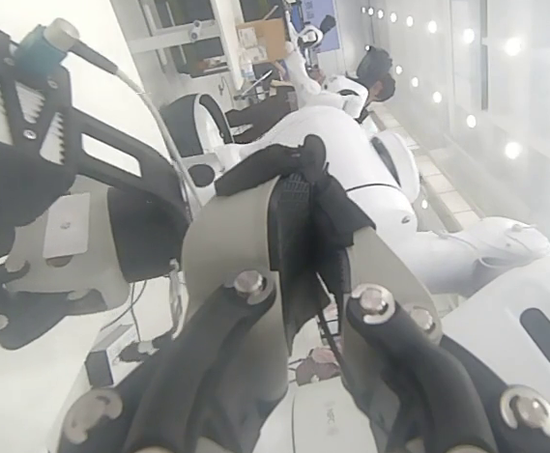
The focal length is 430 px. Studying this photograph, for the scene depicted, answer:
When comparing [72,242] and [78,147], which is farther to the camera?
[72,242]

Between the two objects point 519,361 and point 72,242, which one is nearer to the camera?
point 72,242

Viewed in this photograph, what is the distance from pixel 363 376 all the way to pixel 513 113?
654.5cm

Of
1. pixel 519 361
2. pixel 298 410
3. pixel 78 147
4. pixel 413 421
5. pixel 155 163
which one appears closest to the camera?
pixel 413 421

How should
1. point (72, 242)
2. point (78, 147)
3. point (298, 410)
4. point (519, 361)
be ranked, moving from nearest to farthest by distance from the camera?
point (78, 147) < point (72, 242) < point (519, 361) < point (298, 410)

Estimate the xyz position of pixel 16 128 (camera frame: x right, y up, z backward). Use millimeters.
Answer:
(-81, 33, -147)

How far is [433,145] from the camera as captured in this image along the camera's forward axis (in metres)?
6.776

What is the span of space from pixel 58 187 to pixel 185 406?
0.350 feet

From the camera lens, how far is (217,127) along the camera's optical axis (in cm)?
267.6

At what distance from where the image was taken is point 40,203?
157 mm

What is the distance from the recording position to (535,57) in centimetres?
487.9

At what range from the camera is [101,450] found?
0.255 feet

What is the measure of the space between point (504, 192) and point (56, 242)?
655.8cm

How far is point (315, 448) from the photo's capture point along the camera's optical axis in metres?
0.427

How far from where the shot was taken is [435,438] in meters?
0.067

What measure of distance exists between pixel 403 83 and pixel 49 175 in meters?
7.166

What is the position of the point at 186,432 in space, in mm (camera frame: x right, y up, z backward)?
(-13, -32, -73)

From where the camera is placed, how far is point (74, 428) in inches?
3.15

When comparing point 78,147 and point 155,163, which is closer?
point 78,147

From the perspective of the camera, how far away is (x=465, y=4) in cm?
568.4

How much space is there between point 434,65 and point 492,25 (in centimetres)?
105.5

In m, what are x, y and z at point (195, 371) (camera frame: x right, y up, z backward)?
(-0.013, -0.025, -0.082)

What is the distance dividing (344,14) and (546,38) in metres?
2.810
